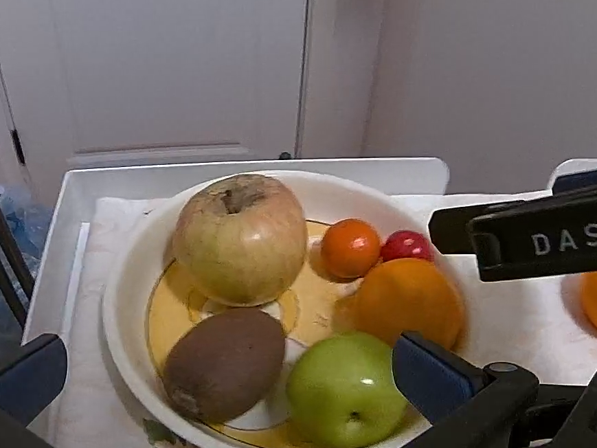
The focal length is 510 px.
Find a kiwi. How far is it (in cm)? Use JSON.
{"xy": [222, 363], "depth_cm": 22.0}
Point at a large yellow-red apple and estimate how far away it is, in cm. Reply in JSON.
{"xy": [240, 240], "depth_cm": 24.9}
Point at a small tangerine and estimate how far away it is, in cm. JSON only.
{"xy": [350, 247], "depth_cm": 29.0}
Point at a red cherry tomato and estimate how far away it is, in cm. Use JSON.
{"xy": [405, 244], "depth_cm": 27.8}
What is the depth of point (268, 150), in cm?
138.5
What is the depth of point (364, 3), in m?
1.10
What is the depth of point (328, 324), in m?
0.28
